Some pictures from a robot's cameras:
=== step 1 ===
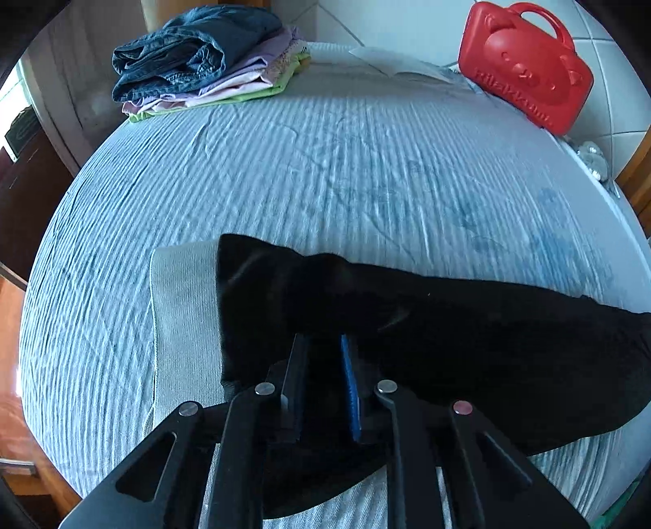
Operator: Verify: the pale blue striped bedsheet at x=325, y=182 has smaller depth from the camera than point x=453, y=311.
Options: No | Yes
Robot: No
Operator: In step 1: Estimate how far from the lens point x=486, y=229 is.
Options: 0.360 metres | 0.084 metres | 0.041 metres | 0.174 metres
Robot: 0.174 metres
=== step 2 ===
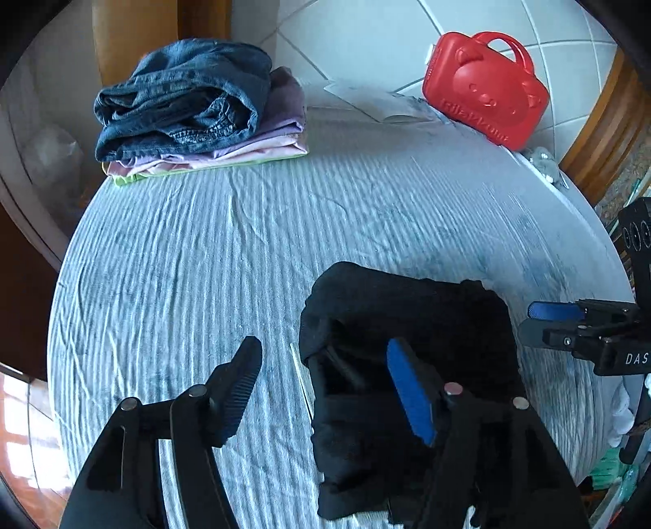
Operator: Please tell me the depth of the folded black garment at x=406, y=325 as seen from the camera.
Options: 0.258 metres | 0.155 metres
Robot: 0.155 metres
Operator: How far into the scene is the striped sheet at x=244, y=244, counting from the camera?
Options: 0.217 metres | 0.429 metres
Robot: 0.217 metres
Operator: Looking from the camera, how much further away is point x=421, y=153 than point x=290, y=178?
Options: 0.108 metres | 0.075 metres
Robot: 0.075 metres
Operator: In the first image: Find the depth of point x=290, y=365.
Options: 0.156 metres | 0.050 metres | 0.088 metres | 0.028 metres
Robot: 0.088 metres
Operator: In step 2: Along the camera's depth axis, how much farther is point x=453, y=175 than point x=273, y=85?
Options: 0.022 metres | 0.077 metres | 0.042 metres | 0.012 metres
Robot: 0.077 metres
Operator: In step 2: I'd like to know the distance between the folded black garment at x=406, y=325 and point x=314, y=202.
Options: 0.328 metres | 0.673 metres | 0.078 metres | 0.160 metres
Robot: 0.160 metres
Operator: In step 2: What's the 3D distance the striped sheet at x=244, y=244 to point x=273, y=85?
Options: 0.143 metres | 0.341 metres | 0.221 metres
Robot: 0.221 metres
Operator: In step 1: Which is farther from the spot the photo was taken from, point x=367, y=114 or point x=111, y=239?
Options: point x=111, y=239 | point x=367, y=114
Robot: point x=367, y=114
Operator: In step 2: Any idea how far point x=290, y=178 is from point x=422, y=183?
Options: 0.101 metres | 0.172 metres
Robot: 0.172 metres
